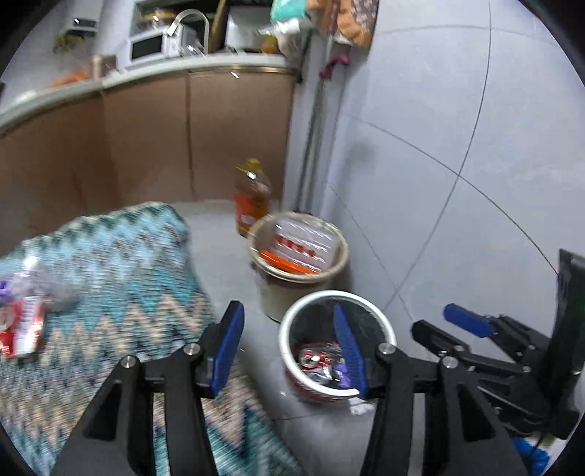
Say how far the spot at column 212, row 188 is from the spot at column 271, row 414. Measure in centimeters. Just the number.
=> 98.0
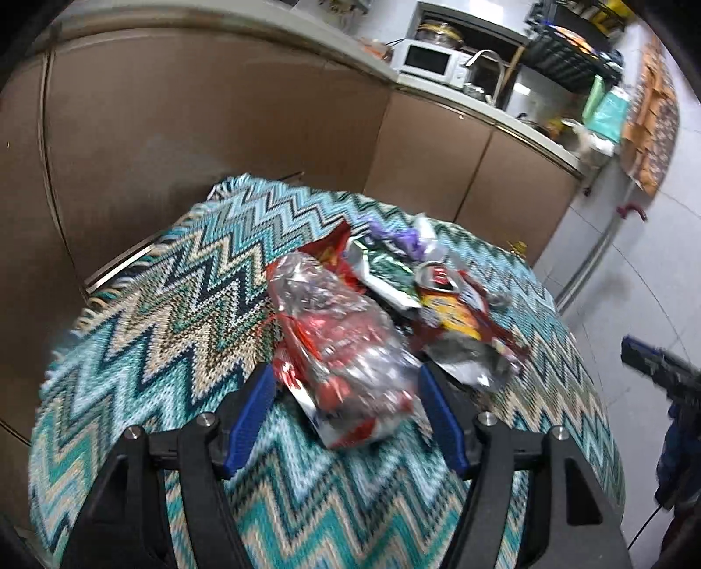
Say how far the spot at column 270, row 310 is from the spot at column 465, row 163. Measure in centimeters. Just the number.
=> 107.1
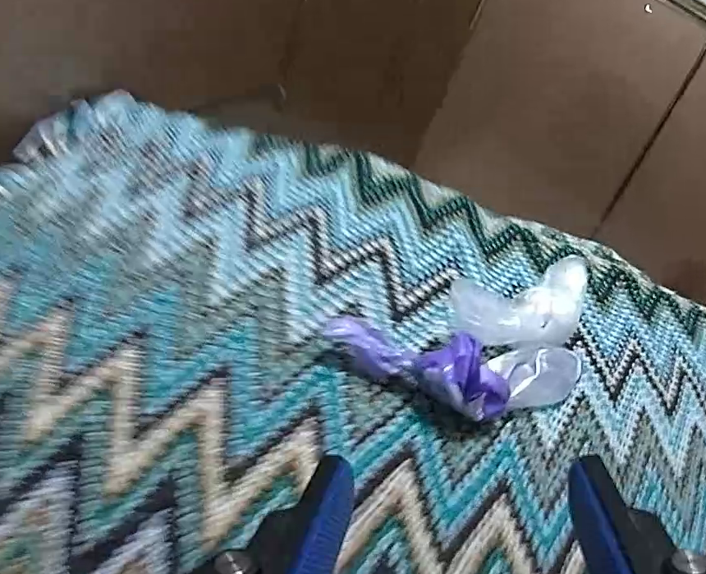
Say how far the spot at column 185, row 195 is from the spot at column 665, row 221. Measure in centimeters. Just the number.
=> 99.1
